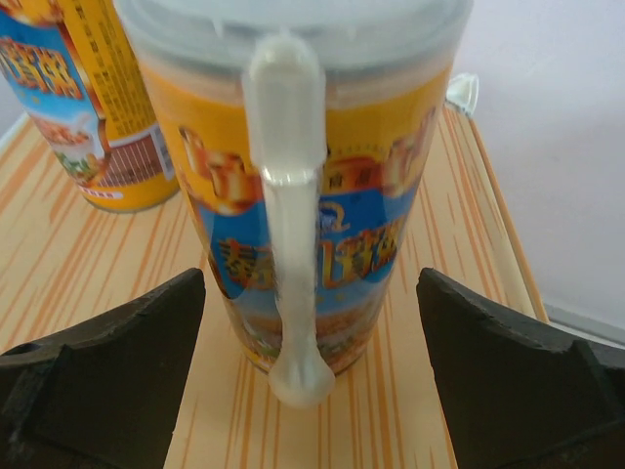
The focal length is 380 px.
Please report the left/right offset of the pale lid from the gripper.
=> left by 1.6 cm
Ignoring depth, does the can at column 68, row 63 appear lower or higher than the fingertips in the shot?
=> higher
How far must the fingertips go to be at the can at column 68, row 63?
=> 12.4 cm
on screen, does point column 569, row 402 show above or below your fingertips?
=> below
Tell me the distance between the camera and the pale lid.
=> 5.4 cm
